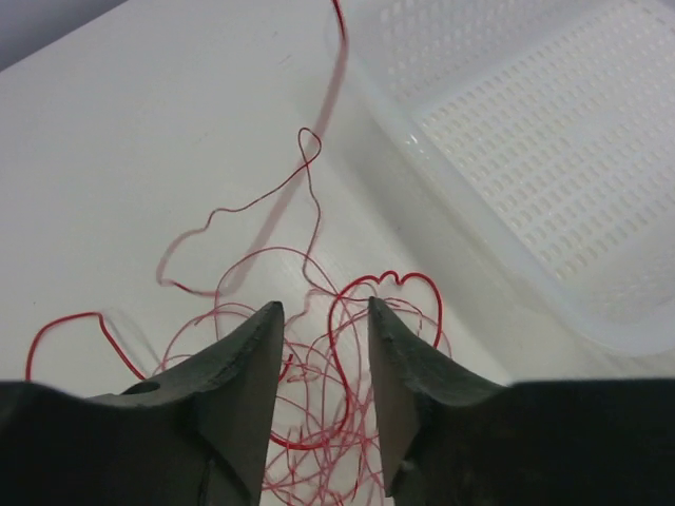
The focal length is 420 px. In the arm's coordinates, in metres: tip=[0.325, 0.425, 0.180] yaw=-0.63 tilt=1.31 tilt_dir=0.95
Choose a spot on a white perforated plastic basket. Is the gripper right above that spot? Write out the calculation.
White perforated plastic basket: at (531, 108)
Where the gripper would land: (349, 376)
Gap right in the picture ≈ 0.154 m
Gap up in the picture ≈ 0.204 m
Picture right, in the arm's axes = (cos(yaw), sin(yaw)) = (cos(-0.63), sin(-0.63)) = (0.808, -0.589)
Picture up, in the arm's axes = (-sin(yaw), cos(yaw)) = (0.589, 0.808)
Move = gap right × picture right + gap up × picture up = 0.154 × (0.808, -0.589) + 0.204 × (0.589, 0.808) = (0.245, 0.074) m
Target = tip + move = (0.325, 0.425) + (0.245, 0.074) = (0.570, 0.499) m
Distance to move = √(0.245² + 0.074²) = 0.256 m
Lined up (within 0.02 m)? 0.256 ≥ 0.02, so no
